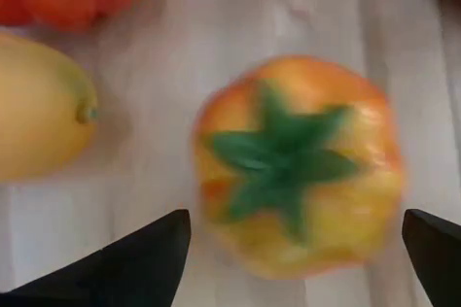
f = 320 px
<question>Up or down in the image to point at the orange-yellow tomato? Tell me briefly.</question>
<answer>Up in the wrist-cam view.</answer>
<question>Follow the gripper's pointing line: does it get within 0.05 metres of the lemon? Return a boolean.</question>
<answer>false</answer>
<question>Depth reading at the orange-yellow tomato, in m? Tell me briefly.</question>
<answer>Looks like 0.090 metres.</answer>
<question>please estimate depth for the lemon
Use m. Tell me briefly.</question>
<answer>0.103 metres from the camera.</answer>
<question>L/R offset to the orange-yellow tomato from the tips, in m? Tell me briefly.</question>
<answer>Roughly 0.005 metres left for the orange-yellow tomato.</answer>
